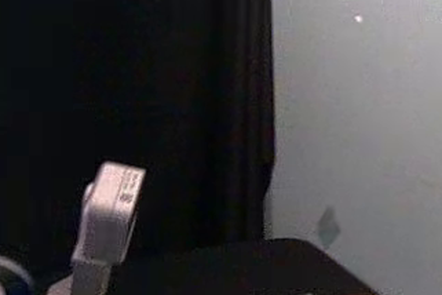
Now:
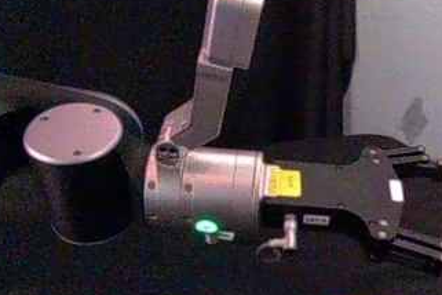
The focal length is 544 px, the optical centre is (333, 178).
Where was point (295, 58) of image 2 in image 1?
[216, 162]
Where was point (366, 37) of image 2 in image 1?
[285, 145]
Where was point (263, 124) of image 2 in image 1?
[183, 227]
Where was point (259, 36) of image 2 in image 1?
[180, 142]
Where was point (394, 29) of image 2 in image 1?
[309, 141]
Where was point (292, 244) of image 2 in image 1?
out of view
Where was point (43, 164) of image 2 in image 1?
out of view
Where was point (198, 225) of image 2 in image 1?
out of view
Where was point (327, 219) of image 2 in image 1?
out of view
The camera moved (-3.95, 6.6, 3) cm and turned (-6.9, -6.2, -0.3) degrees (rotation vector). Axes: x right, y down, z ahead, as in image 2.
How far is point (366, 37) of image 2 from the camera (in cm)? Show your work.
In image 1: (285, 145)
Lens distortion: small
With the camera's turn undone = (285, 145) rotated by (6.9, 6.2, 0.3) degrees = (344, 79)
Shift in y = 79 - 37 = 42 px
Pixels from centre = 79 - 178 = -99 px
Depth = (focal length × move down - pixels from centre × move ahead) / shift = (544 × 6.6 - (-99) × 3) / 42 = (3590.4 - (-297)) / 42 = 3887.4 / 42 = 92.6 cm
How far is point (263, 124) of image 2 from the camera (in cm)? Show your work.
In image 1: (183, 227)
Lens distortion: small
With the camera's turn undone = (183, 227) rotated by (6.9, 6.2, 0.3) degrees = (245, 160)
Shift in y = 160 - 124 = 36 px
Pixels from centre = 160 - 178 = -18 px
Depth = (focal length × move down - pixels from centre × move ahead) / shift = (544 × 6.6 - (-18) × 3) / 36 = (3590.4 - (-54)) / 36 = 3644.4 / 36 = 101.2 cm
